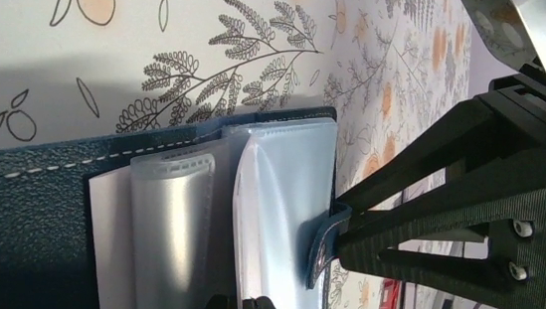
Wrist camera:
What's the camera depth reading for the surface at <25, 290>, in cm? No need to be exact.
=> 7 cm
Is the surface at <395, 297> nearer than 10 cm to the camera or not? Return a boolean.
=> false
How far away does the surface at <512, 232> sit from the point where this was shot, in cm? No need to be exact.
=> 16 cm
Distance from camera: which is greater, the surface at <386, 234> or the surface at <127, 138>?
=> the surface at <386, 234>
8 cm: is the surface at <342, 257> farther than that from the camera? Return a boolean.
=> true
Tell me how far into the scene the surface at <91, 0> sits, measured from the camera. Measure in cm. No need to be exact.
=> 8 cm
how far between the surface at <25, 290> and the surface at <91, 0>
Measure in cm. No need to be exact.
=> 5 cm
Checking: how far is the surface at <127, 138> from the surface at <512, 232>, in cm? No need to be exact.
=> 14 cm
